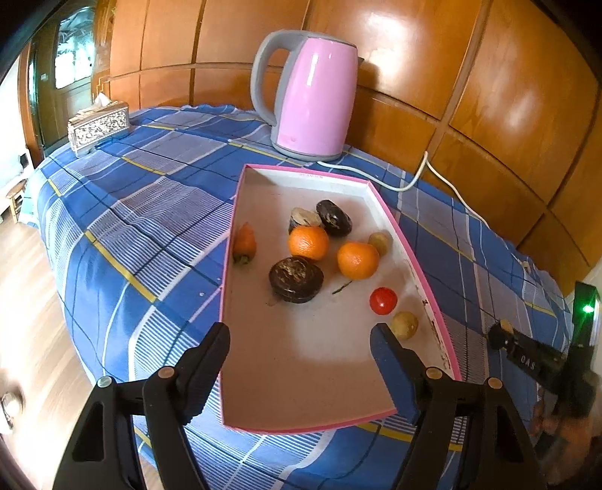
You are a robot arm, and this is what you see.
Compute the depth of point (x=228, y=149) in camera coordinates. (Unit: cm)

Maybe 38.0 centimetres.

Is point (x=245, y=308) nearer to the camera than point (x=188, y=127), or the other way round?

Pretty sure it's point (x=245, y=308).

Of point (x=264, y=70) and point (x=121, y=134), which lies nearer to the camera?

That's point (x=264, y=70).

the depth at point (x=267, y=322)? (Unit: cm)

It's 18.0 centimetres away.

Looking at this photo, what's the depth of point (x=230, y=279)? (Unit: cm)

It's roughly 18.5 centimetres from the lens.

